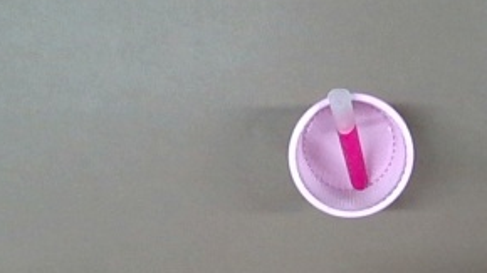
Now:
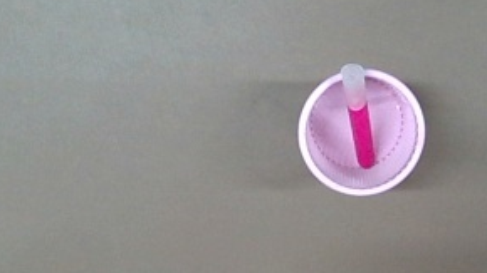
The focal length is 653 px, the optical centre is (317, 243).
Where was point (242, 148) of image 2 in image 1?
[237, 173]
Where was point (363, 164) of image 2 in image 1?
[357, 186]
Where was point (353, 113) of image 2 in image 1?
[343, 136]
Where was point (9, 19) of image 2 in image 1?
[7, 53]
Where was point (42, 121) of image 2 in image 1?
[41, 151]
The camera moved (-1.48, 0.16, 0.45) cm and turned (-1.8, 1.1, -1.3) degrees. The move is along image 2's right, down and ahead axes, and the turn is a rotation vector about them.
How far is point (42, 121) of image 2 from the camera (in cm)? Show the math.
Same point in image 1: (41, 151)
Lens distortion: small
With the camera's turn undone = (41, 151) rotated by (1.8, -1.1, 1.3) degrees = (27, 123)
Parallax in x = 27 - 42 = -15 px
Pixels from centre = 27 - 317 = -290 px
Depth = (focal length * move right - pixels from centre * move ahead) / parallax = (653 * (-1.48) - (-290) * 0.45) / (-15) = (-966.44 - (-130.5)) / (-15) = -835.94 / (-15) = 55.7 cm
